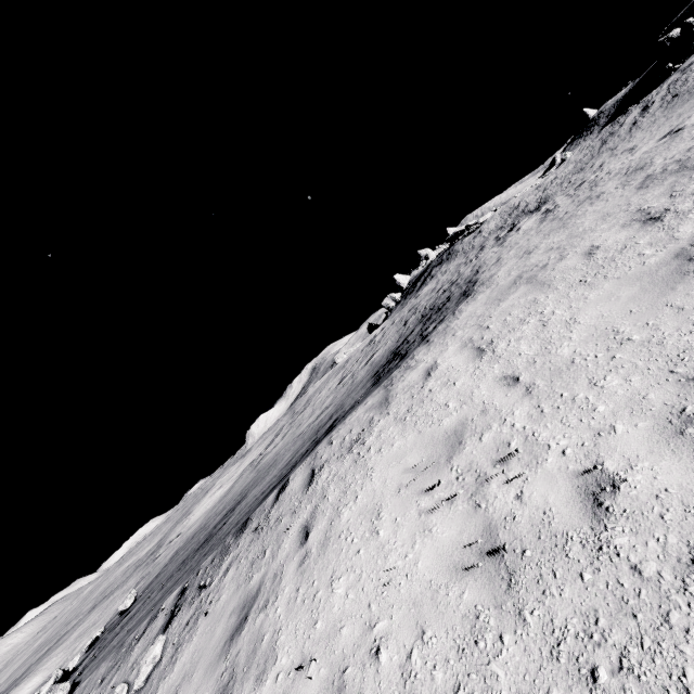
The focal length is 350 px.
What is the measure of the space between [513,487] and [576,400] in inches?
54.1

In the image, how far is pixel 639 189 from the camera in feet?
28.9

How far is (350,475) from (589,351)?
414 centimetres

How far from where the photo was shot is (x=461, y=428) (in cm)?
527

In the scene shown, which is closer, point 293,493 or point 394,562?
point 394,562

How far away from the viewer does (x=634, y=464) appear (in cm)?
321

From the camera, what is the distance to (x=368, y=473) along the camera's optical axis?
5.81m

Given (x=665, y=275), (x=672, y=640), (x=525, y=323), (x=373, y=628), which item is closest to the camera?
(x=672, y=640)

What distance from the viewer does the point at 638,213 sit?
7332mm

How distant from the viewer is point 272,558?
581cm

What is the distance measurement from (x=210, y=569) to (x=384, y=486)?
186 inches

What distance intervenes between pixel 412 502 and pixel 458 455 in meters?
0.90

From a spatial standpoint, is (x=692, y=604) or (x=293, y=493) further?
(x=293, y=493)

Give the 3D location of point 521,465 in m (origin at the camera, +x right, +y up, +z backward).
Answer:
(2.05, -1.40, -4.09)

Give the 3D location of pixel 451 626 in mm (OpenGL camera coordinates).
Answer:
(954, -2546, -3164)

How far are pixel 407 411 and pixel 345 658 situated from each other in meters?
3.84

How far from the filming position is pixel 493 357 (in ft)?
20.6

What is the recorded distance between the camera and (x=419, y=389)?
702cm

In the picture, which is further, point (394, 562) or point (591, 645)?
point (394, 562)

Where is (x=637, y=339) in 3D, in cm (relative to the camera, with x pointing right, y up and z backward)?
(365, 9, -437)

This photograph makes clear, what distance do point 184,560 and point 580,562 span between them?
13012 millimetres

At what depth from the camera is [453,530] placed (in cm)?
394

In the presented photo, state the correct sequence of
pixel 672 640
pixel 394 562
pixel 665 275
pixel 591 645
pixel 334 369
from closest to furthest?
pixel 672 640
pixel 591 645
pixel 394 562
pixel 665 275
pixel 334 369
